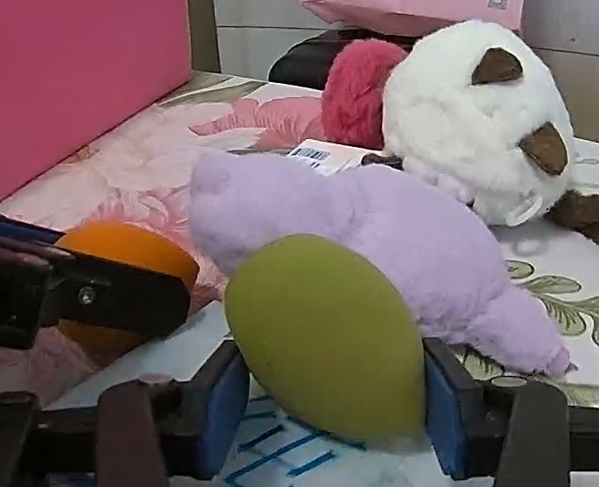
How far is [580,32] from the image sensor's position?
2.926 feet

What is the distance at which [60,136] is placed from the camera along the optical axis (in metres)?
0.33

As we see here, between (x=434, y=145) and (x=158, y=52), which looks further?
(x=158, y=52)

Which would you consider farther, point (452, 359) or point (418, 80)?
point (418, 80)

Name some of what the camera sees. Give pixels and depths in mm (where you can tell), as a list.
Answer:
- purple plush (364, 237)
- green egg-shaped sponge (329, 342): 131 mm

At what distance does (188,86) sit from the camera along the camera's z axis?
0.41 m

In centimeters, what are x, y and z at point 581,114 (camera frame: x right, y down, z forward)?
(44.8, -20.3, 95.9)

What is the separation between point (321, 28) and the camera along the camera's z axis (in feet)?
3.44

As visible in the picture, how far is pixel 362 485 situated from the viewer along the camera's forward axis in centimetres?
13.5

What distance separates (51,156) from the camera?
323 millimetres

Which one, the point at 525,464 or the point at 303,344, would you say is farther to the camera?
the point at 303,344

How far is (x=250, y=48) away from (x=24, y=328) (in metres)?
1.06

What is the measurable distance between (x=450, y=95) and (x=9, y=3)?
0.20m

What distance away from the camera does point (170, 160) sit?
1.063ft

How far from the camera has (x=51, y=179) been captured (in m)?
0.32

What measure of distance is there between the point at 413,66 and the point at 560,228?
0.296ft

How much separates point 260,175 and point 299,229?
2.0cm

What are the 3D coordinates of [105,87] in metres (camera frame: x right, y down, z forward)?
(-0.110, -0.086, 0.349)
